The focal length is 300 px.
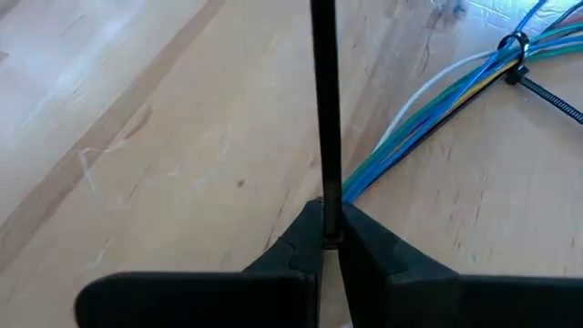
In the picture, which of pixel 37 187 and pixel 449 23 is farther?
pixel 449 23

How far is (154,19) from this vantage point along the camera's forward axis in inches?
6.73

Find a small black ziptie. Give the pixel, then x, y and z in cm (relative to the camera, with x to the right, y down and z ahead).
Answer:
(515, 46), at (11.2, -6.1, 14.8)

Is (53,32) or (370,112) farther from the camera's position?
(53,32)

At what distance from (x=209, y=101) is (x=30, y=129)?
0.289ft

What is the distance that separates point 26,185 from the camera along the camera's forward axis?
0.131 metres

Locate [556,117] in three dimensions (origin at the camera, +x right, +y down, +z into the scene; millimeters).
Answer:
(125, -24, 139)

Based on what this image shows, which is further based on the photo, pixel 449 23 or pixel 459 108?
pixel 449 23

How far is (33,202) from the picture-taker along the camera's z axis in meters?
0.127

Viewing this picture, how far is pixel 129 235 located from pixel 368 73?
0.439 ft

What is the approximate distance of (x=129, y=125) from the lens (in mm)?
142

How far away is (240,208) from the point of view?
12.4cm

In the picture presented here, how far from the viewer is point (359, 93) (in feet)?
0.480

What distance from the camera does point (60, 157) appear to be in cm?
13.6

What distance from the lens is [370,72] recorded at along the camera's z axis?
151 millimetres

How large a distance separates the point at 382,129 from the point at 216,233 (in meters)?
0.087

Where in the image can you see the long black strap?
[326, 196]

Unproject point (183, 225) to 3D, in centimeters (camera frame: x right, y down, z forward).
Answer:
(-4.6, 2.4, 12.2)

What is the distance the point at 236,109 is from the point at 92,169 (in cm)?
7.1
